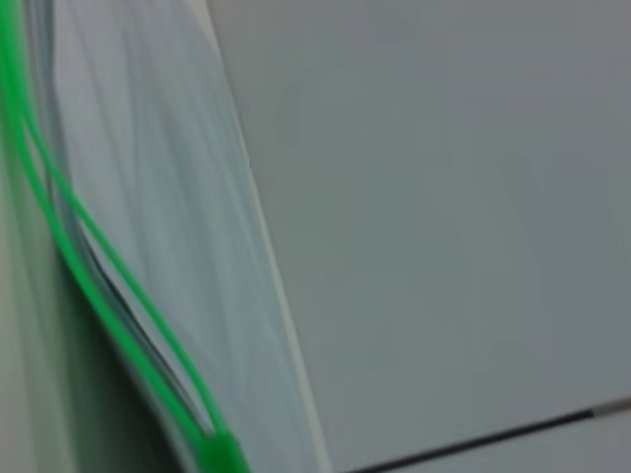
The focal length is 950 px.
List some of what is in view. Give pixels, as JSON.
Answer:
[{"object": "slider", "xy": [226, 465]}]

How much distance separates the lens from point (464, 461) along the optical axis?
413 millimetres

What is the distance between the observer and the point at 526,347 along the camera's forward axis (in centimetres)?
41.9

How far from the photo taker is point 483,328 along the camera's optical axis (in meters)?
0.425

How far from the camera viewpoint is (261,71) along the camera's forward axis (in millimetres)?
480

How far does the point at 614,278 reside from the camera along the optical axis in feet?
1.373

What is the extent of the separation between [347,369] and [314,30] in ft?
0.560

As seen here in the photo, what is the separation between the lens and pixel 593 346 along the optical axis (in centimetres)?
41.3

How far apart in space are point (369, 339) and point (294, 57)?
14.8 centimetres

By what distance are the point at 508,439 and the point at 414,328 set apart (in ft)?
0.202

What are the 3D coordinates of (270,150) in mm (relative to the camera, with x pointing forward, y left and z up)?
(468, 22, 42)

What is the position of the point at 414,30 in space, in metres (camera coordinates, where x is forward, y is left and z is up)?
(0.468, -0.047, 0.100)

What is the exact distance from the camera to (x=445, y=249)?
437 millimetres

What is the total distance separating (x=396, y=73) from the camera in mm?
465

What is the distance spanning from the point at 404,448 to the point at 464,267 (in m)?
0.085
